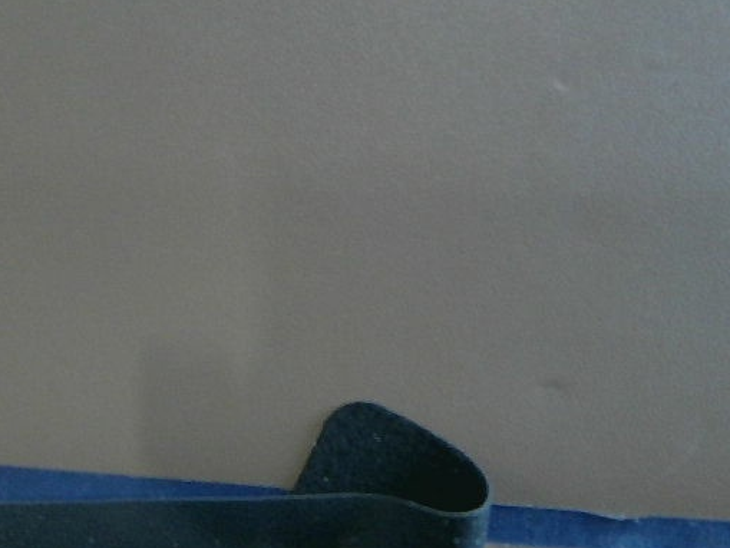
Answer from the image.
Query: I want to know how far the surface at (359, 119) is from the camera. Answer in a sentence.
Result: The camera sees the surface at (359, 119) at a depth of 7 in.
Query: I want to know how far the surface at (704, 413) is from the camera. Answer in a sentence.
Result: The camera sees the surface at (704, 413) at a depth of 6 in.
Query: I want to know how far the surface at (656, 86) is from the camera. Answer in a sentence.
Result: The camera sees the surface at (656, 86) at a depth of 6 in.
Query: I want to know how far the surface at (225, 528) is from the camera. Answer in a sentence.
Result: The camera sees the surface at (225, 528) at a depth of 6 in.
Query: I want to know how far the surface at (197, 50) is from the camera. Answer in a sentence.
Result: The camera sees the surface at (197, 50) at a depth of 7 in.
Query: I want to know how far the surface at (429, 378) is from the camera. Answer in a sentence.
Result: The camera sees the surface at (429, 378) at a depth of 7 in.
